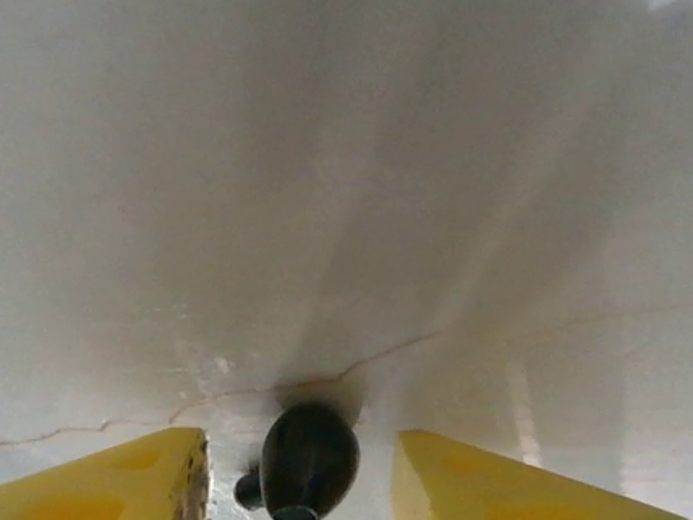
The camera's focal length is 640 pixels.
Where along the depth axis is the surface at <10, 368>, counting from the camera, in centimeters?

9.6 centimeters

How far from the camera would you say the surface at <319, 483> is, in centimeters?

8.8 centimeters

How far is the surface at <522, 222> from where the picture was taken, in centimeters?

6.9 centimeters

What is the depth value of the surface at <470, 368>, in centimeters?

8.6 centimeters

